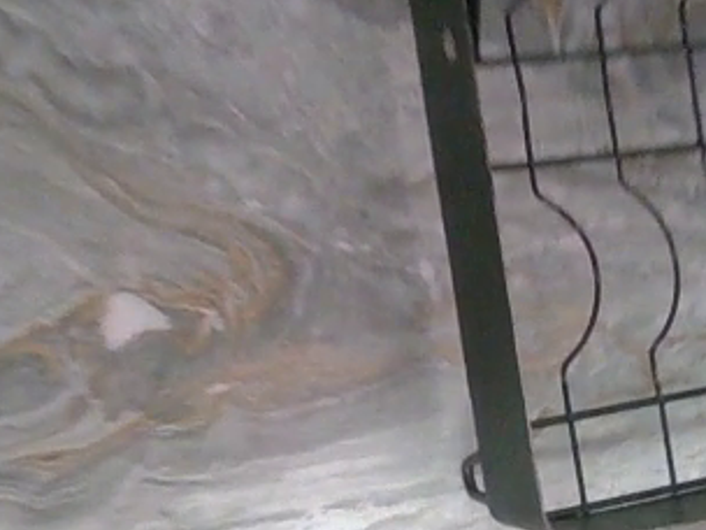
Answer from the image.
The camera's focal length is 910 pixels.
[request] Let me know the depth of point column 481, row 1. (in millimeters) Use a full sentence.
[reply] Along the camera's viewing axis, point column 481, row 1 is 353 millimeters out.
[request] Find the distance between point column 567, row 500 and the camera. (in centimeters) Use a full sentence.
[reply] Point column 567, row 500 sits 33.0 centimeters from the camera.
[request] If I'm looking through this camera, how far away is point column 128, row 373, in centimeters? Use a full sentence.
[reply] Point column 128, row 373 is at a depth of 31.0 centimeters.
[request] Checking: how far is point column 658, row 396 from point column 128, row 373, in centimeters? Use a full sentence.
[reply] In the real scene, point column 658, row 396 and point column 128, row 373 are separated by 19.7 centimeters, point to point.
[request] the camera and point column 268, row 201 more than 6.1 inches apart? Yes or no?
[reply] yes
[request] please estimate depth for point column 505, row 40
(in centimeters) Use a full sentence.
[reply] The z-distance from the camera to point column 505, row 40 is 35.3 centimeters.
